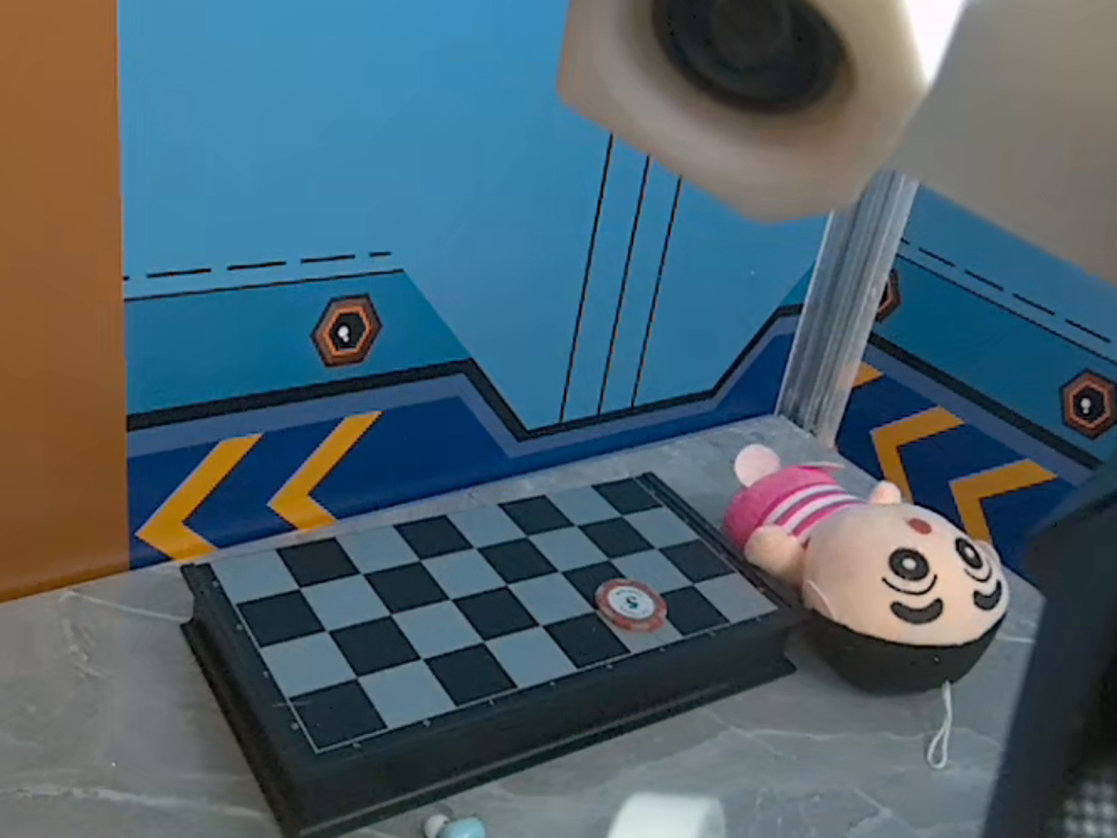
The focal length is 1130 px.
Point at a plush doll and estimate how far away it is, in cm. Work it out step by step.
Location: (901, 585)
Edge pixels: (738, 495), (980, 654)
Size in the image = sqrt((980 - 738)**2 + (654 - 495)**2) = 290 px
True size ~ 16.7 cm
Distance = focal length * true size / size in the image = 1130 * 16.7 / 290 = 65.1 cm
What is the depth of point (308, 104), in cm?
60.6
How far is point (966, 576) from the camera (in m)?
0.631
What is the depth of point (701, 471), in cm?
81.9
